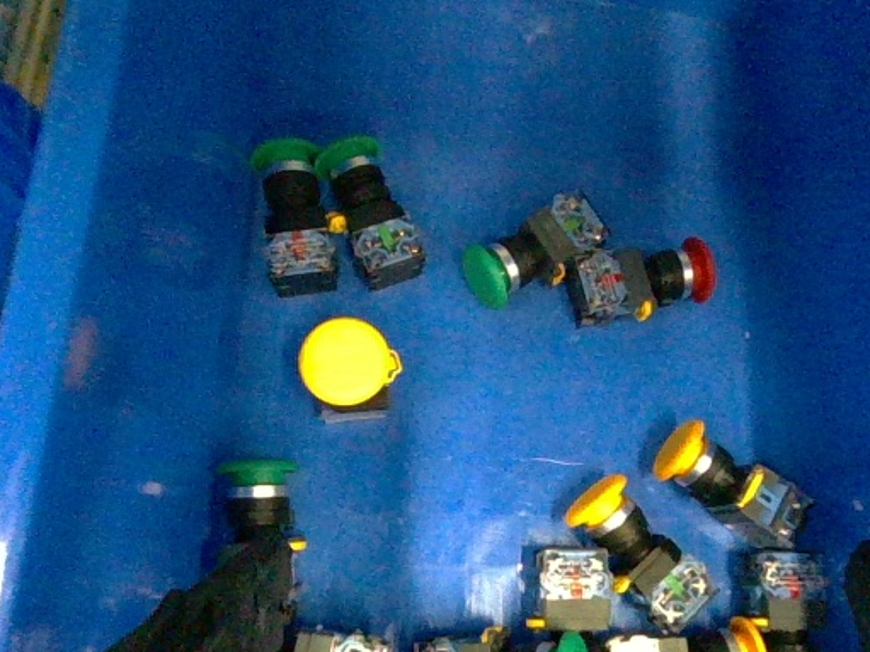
Can you say whether moving the gripper left would take it toward the yellow cap at (344,358)?
(A) Yes
(B) No
-> A
To get to the yellow cap at (344,358) in this view, which way must the red cap at (697,268) slide, left or right?
(A) right
(B) left
-> B
Would the fingertips overshoot the level of the yellow cap at (344,358) were the gripper moved 0.3 meters forward along its axis?
(A) Yes
(B) No
-> A
